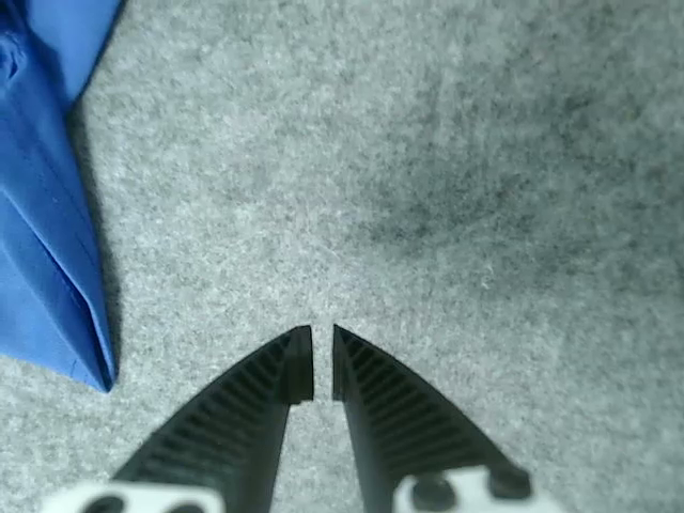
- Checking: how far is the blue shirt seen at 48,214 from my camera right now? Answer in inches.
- Somewhere near 6.0 in.
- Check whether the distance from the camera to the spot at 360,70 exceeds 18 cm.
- No.
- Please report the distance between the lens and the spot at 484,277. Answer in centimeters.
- Somewhere near 15.0 cm.
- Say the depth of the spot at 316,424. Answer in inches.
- The spot at 316,424 sits about 6.8 in away.
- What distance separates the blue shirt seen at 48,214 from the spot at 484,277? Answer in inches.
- 5.4 in
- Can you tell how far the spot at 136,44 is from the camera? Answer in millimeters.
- About 151 mm.
